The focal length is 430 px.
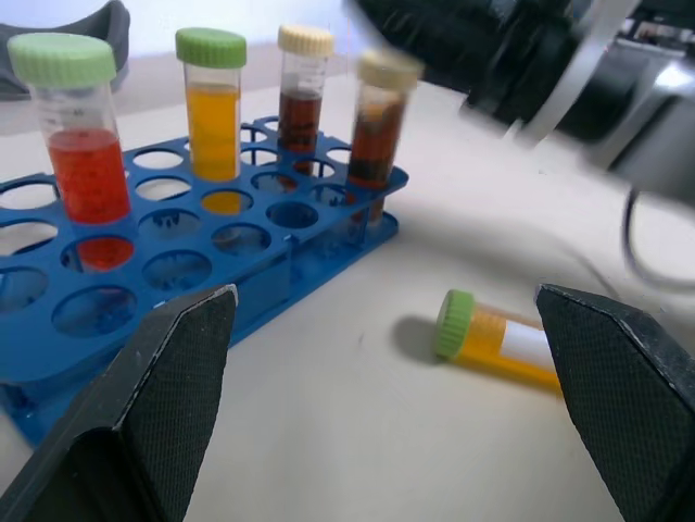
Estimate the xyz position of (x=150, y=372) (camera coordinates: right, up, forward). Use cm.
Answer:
(-2.9, -1.6, 6.3)

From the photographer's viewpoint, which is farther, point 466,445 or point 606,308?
point 466,445

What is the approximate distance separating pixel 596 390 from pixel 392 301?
175 millimetres

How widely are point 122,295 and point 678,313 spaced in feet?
1.06

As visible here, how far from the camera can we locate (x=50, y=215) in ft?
0.66

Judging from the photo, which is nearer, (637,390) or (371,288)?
(637,390)

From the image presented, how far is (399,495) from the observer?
0.16 metres

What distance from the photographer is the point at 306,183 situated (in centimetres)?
26.5

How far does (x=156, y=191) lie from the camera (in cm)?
24.7

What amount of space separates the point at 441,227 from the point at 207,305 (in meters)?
0.26

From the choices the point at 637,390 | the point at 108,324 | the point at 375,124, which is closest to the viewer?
the point at 637,390

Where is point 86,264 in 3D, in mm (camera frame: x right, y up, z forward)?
(-118, -1, 193)

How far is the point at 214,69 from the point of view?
0.22 metres

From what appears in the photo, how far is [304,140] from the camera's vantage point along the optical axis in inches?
11.63

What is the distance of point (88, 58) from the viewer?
16.5cm

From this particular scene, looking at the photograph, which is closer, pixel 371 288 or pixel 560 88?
pixel 560 88

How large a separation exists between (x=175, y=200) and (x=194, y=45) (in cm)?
7.8

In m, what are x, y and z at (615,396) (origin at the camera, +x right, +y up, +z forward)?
(0.045, -0.023, 0.073)

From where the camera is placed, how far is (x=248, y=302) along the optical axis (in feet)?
0.68

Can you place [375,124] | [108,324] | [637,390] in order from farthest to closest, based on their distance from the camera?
[375,124] → [108,324] → [637,390]

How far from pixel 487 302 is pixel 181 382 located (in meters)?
0.22

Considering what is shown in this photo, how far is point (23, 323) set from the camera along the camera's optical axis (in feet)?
0.49

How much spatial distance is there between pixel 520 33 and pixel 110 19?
0.46 m
